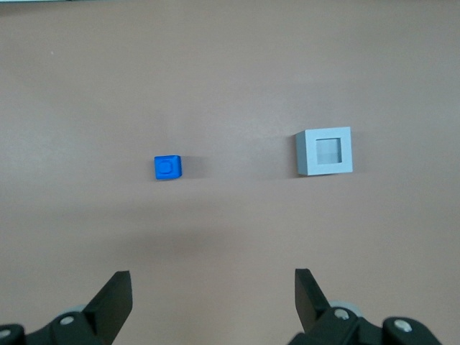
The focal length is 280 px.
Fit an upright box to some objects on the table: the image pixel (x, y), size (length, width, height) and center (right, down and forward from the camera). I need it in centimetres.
1. light blue square box: [318, 151], [10.1, 9.1, 7.8], [19.3, -4.4, 58.8] cm

